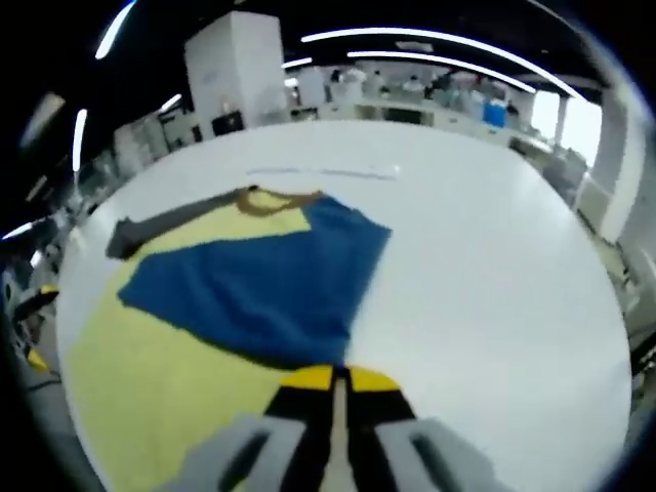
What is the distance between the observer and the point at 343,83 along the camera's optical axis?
165.6 cm

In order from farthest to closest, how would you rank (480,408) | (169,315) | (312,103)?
(312,103)
(169,315)
(480,408)

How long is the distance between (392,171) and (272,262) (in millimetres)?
257

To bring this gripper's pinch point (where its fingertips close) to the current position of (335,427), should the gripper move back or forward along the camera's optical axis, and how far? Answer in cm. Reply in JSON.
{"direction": "back", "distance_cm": 3.1}

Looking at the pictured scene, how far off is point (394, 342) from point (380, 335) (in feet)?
0.035

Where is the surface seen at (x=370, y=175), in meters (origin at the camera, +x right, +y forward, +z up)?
(0.055, 0.321, 0.142)

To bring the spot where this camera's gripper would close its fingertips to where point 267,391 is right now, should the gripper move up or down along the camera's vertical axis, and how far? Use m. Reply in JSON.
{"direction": "down", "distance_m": 0.025}

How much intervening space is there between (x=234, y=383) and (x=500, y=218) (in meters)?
0.344

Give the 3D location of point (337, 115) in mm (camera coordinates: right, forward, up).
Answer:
(18, 1849, 1551)

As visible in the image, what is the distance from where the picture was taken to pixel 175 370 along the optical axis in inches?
4.78

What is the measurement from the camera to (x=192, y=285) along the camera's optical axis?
177 millimetres

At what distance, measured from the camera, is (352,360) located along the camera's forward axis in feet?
0.427

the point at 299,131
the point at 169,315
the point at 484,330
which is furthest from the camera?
the point at 299,131

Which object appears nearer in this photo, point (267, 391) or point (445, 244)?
point (267, 391)

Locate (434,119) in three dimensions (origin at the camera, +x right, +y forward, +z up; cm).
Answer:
(94.5, 157.4, 140.3)

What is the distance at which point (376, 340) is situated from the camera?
0.139 meters

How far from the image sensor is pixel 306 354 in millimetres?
123

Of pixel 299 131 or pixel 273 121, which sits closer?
pixel 299 131

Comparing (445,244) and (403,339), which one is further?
(445,244)

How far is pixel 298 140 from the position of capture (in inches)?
21.06

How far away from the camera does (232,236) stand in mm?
229

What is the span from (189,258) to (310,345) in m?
0.181

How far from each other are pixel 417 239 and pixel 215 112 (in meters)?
3.085

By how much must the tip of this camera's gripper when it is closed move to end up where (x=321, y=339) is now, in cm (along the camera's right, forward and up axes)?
(-2.1, 0.6, 0.7)

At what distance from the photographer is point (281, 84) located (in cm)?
222.5

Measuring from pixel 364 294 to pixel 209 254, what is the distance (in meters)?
0.169

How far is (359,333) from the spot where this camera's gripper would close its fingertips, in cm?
1.8
